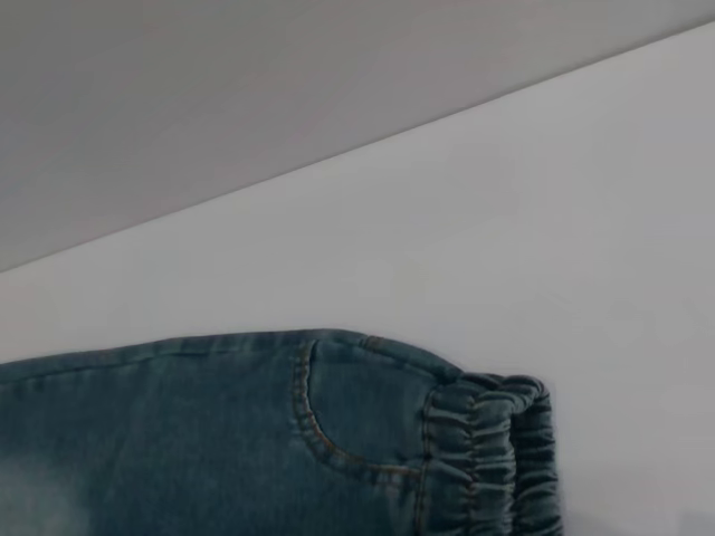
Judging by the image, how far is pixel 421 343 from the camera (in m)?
0.356

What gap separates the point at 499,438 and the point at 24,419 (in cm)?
33.4

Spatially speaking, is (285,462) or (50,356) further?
(50,356)

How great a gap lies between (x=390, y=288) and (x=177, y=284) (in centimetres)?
16.9

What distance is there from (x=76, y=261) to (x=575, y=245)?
39.0cm

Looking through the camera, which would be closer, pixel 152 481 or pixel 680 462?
pixel 680 462

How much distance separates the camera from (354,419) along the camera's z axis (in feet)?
1.113

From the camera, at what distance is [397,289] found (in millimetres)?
384

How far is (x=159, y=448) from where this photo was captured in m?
0.390

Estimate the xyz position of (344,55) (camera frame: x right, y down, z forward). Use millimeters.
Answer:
(-12, -124, 393)

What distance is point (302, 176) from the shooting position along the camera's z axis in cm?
47.7

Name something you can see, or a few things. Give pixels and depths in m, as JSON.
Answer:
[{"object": "ruffled waist", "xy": [492, 457], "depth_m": 0.287}, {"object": "shorts", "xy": [202, 436], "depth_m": 0.380}, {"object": "bench", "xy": [536, 225], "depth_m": 0.365}]

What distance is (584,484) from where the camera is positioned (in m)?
0.287

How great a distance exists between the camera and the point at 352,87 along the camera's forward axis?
0.415m

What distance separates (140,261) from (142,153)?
8.7 cm

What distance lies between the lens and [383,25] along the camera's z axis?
1.236 ft

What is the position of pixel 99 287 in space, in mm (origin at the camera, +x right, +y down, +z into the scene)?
(-198, 13, 510)
